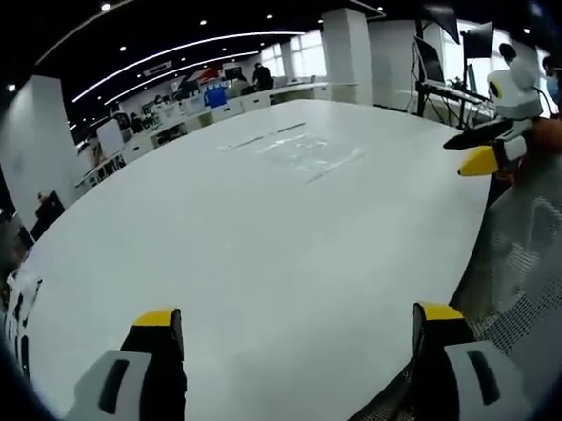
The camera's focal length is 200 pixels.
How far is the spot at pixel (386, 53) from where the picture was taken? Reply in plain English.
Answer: In this image, the depth of the spot at pixel (386, 53) is roughly 329.5 cm.
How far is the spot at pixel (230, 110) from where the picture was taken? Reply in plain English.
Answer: In this image, the depth of the spot at pixel (230, 110) is roughly 230.4 cm.
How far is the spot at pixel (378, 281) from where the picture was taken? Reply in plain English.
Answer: In this image, the depth of the spot at pixel (378, 281) is roughly 16.5 cm.
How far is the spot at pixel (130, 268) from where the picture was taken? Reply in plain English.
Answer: In this image, the depth of the spot at pixel (130, 268) is roughly 23.4 cm.
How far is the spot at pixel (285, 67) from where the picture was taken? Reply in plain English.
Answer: In this image, the depth of the spot at pixel (285, 67) is roughly 561.2 cm.
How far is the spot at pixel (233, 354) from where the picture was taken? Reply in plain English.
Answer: In this image, the depth of the spot at pixel (233, 354) is roughly 13.4 cm.
